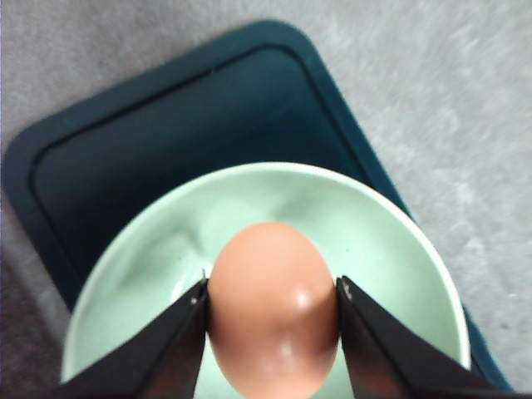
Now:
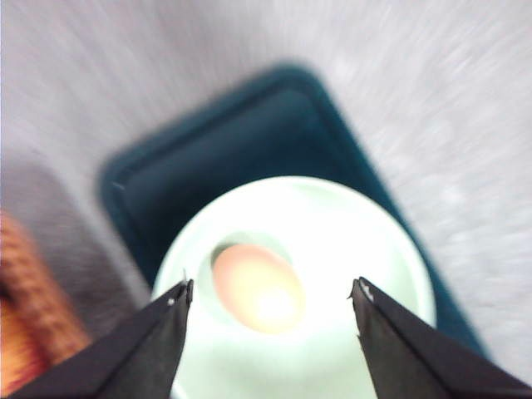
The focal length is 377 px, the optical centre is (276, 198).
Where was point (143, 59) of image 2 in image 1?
out of view
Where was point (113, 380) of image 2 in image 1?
on the gripper
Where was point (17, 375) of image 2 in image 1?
out of view
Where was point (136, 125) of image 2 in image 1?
[61, 84]
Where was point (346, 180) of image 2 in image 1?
[341, 171]
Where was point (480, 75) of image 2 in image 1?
[491, 56]
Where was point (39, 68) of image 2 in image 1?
out of view
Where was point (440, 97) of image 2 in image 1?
[448, 78]
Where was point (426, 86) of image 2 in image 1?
[434, 63]
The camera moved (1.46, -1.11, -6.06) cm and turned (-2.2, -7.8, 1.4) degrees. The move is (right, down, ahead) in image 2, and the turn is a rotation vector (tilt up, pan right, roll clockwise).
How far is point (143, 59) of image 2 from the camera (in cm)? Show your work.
Same point in image 1: out of view, so can't triangulate
Depth by eye ≈ 26.1 cm
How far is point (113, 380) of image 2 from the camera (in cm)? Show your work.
Same point in image 1: it moves with the camera, so can't triangulate
Depth by eye ≈ 7.5 cm
